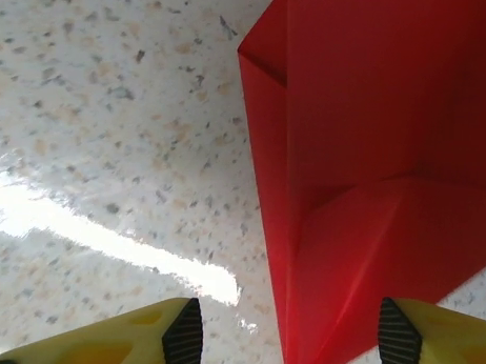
Relative to the gripper, the red paper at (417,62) is on the right.
In the gripper's frame, the red paper sits relative to its pointing line, up or down, at 0.048 m up.
Only counting the approach direction, the red paper is forward of the fingertip plane by 0.045 m.
